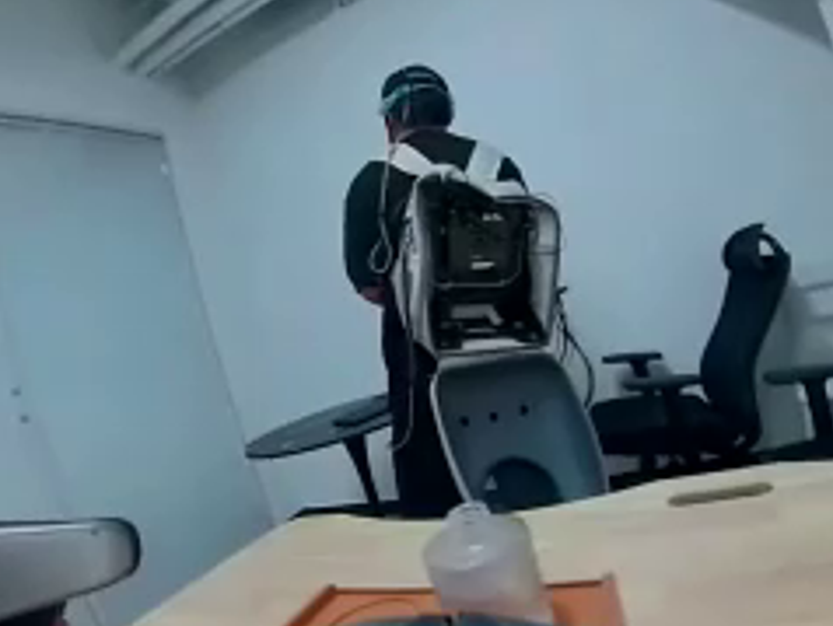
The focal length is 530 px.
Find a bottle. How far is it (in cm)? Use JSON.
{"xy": [484, 564], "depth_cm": 29.3}
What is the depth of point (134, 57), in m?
2.277
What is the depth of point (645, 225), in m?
1.997
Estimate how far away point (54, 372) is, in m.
1.910
